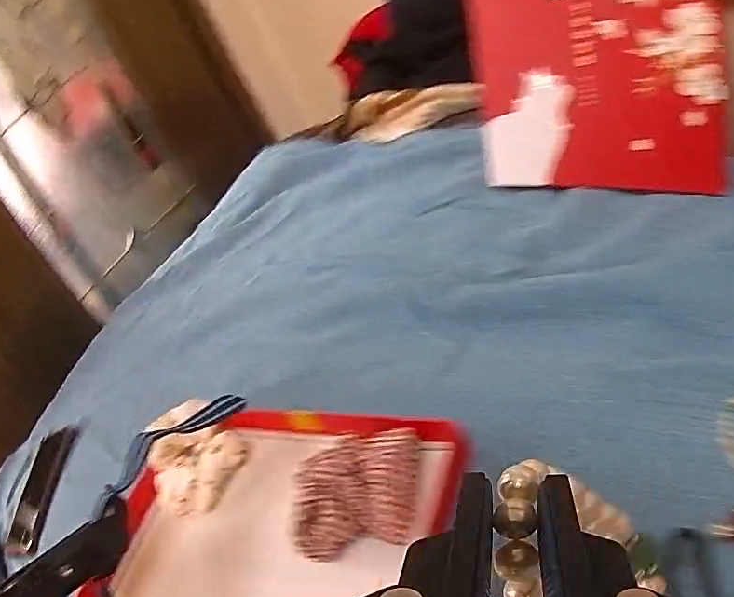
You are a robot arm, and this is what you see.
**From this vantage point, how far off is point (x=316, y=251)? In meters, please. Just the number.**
0.631

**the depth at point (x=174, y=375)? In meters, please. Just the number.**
0.569

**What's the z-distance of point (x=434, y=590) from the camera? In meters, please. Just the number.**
0.079

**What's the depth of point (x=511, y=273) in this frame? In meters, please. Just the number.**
0.438

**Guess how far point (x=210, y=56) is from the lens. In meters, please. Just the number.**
1.176

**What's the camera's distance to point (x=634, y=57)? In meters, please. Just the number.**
0.408

